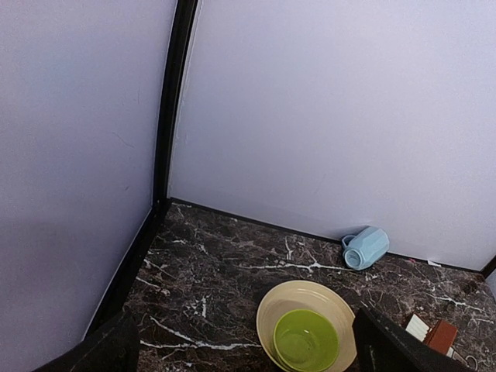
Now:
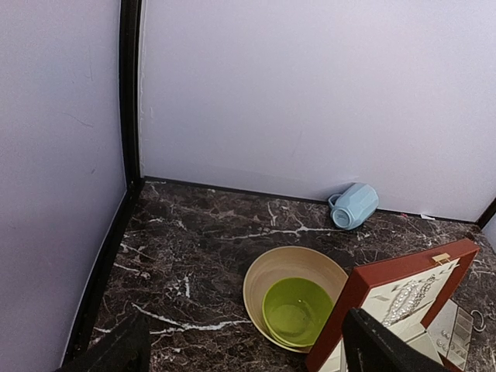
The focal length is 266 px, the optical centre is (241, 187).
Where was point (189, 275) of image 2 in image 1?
[207, 297]
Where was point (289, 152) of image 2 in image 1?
[311, 192]
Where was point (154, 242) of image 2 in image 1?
[176, 262]
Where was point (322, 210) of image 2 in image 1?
[335, 249]
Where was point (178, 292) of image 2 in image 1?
[195, 311]
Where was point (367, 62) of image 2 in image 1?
[393, 114]
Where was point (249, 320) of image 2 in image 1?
[258, 344]
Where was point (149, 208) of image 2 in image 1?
[173, 229]
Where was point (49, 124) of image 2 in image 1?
[98, 141]
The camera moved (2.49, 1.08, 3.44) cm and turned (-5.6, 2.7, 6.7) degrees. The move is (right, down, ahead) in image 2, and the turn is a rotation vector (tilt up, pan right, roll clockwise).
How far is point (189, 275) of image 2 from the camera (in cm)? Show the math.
In image 1: (207, 297)
Lens distortion: too large to triangulate
Estimated depth ≈ 41.7 cm
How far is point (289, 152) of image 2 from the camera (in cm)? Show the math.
In image 1: (311, 192)
Lens distortion: small
Corrected for the turn = (311, 192) rotated by (5.6, -2.7, -6.7) degrees = (297, 159)
Shift in x = 297 - 289 = 8 px, too small to triangulate
Estimated depth ≈ 56.6 cm
